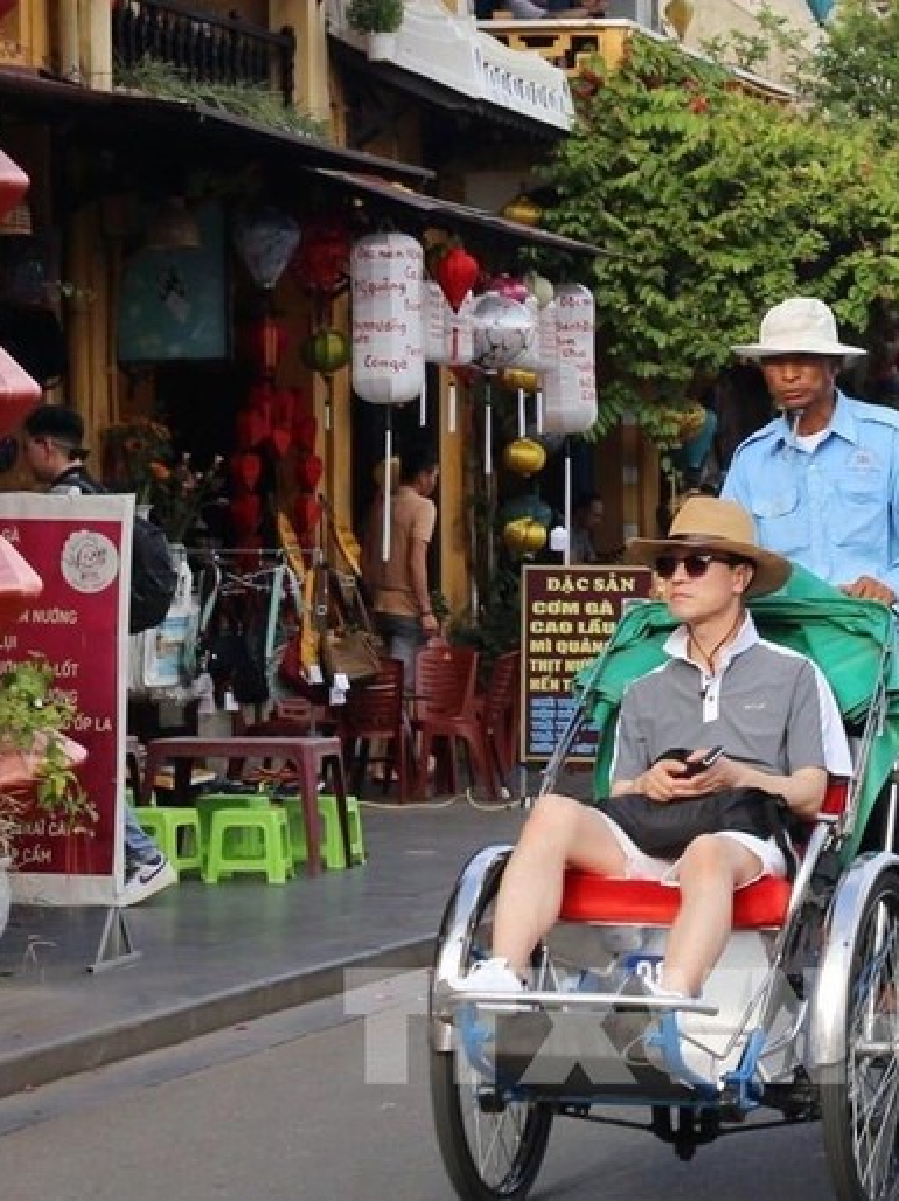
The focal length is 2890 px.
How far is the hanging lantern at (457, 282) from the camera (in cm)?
1625.0
